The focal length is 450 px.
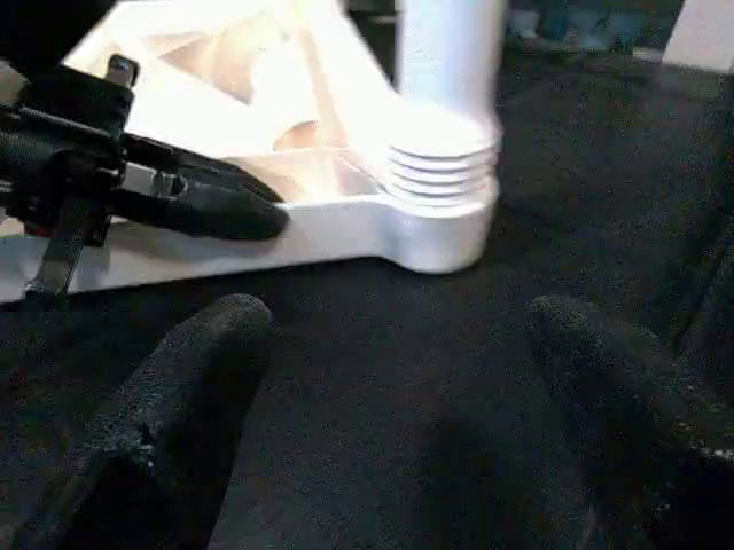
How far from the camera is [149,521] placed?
0.07 meters

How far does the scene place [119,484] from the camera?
6.1 centimetres

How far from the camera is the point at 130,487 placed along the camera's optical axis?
6.2 cm

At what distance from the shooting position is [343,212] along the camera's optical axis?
232 mm

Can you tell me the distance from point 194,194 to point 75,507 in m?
0.16

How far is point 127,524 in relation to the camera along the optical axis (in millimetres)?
62

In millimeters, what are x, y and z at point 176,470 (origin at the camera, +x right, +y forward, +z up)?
(-30, 69, -30)

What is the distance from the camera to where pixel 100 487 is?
0.06m

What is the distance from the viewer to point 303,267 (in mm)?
251

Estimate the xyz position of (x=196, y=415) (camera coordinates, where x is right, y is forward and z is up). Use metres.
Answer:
(-0.028, 0.075, -0.023)

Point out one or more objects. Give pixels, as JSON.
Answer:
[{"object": "socket", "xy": [442, 201]}]

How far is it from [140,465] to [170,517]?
0.040 ft

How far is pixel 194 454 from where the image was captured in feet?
0.24
